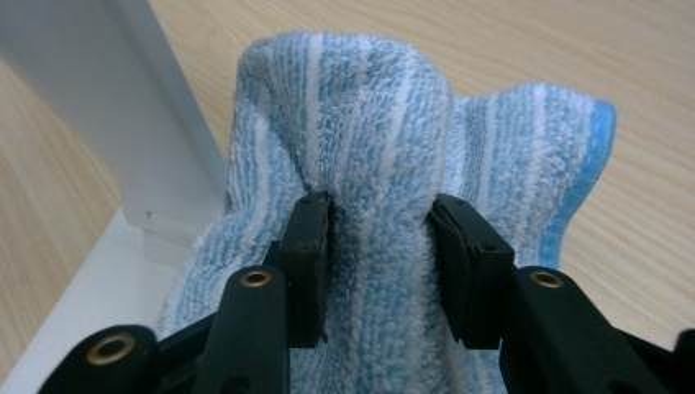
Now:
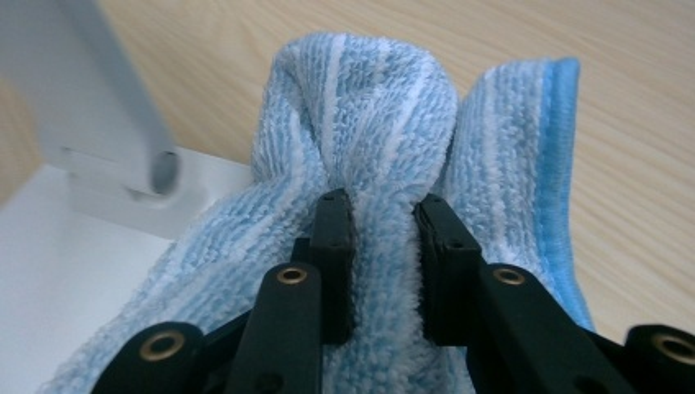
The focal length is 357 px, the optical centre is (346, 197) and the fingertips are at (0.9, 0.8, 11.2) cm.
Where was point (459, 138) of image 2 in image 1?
[477, 199]
